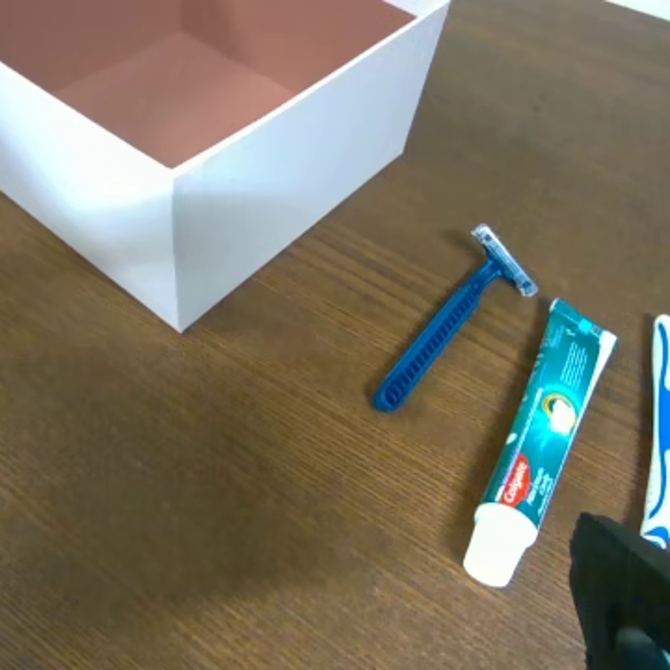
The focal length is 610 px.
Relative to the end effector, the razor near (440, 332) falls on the right.
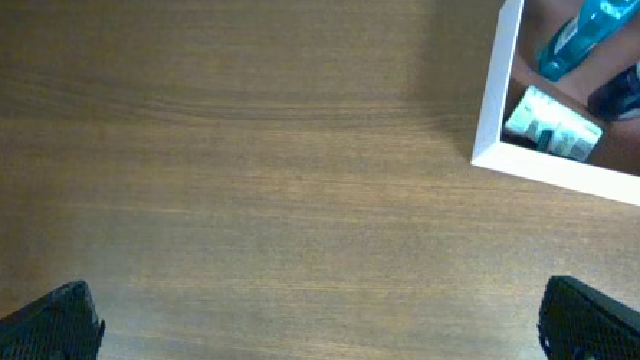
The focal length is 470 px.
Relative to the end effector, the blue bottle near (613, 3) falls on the right.
